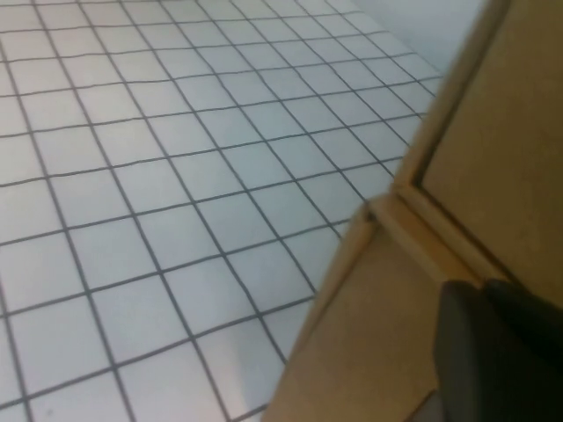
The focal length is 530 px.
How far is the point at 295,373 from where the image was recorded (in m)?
0.220

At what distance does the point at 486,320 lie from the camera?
0.096 meters

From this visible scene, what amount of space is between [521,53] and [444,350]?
0.221 ft

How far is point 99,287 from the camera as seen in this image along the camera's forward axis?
0.988ft

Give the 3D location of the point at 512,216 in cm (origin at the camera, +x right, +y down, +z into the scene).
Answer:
(5.7, 0.0, 12.9)

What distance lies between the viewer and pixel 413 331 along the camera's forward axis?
0.513 ft

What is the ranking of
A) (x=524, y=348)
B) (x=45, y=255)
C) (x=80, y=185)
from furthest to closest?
(x=80, y=185) → (x=45, y=255) → (x=524, y=348)

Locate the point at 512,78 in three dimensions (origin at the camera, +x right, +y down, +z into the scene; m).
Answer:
(0.054, -0.031, 0.122)

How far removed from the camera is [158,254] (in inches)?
12.89

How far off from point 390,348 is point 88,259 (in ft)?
0.681

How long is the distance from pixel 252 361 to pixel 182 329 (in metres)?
0.043

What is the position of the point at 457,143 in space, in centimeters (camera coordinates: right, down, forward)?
(4.7, -1.9, 13.8)

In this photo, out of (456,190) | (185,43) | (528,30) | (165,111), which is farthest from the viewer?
(185,43)

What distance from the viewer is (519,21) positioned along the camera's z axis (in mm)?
117

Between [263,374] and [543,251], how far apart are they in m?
0.187

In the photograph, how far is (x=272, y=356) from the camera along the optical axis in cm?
29.0

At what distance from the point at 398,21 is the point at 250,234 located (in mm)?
409

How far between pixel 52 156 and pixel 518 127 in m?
0.327

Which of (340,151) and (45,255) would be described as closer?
(45,255)

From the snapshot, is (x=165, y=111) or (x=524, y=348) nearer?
(x=524, y=348)

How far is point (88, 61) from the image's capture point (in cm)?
47.4

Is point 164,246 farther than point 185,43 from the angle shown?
No

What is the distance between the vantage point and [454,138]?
0.138 m
